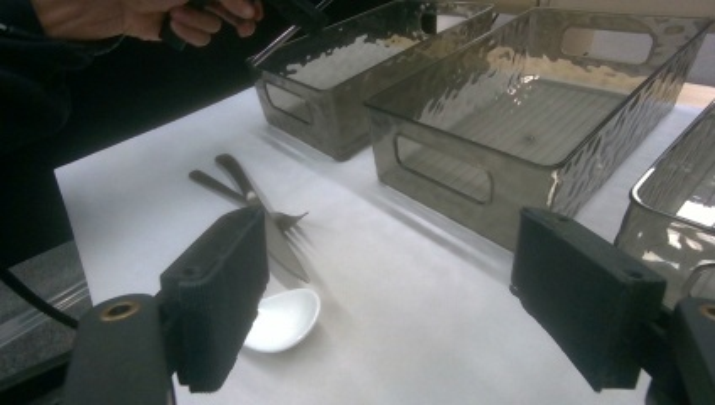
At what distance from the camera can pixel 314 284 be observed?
0.26m

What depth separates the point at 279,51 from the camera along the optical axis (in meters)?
0.42

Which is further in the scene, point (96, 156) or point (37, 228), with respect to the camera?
point (37, 228)

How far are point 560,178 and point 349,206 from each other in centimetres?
16.3

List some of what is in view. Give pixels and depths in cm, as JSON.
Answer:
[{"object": "spoon", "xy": [282, 321], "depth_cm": 22.0}]

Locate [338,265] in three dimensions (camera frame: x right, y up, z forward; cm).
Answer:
(-1.3, -4.5, 26.3)

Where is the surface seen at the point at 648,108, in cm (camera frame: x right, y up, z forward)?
(22.2, 7.2, 27.5)

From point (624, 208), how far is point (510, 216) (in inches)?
3.99

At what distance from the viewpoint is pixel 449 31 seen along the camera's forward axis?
0.39 meters

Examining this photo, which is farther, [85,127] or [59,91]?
[85,127]

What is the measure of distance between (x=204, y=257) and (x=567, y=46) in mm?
444

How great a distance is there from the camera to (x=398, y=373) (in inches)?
7.84

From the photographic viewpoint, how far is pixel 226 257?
0.07 meters

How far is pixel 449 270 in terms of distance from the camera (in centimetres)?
24.4

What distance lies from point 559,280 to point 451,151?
164mm

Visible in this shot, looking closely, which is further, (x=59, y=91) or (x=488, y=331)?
(x=59, y=91)

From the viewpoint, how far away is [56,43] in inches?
11.29

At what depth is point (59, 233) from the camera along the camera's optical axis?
4.021 ft
